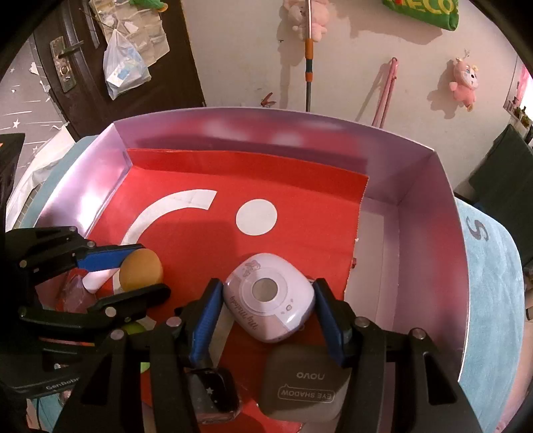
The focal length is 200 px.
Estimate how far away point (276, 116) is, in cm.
12.4
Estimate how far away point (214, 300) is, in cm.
10.1
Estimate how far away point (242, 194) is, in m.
0.167
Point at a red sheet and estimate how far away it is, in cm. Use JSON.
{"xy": [187, 233], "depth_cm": 15.7}
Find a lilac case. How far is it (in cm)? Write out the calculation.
Pixel: (269, 296)
Edge pixels: (240, 325), (296, 268)
Span in pixels = √((296 − 240)² + (325 − 268)²) = 80 px
Actual span ≈ 4.4 cm
Depth = focal length × actual span / span in pixels = 200 × 4.4 / 80 = 11.0 cm
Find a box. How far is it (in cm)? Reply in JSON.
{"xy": [430, 233], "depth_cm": 9.5}
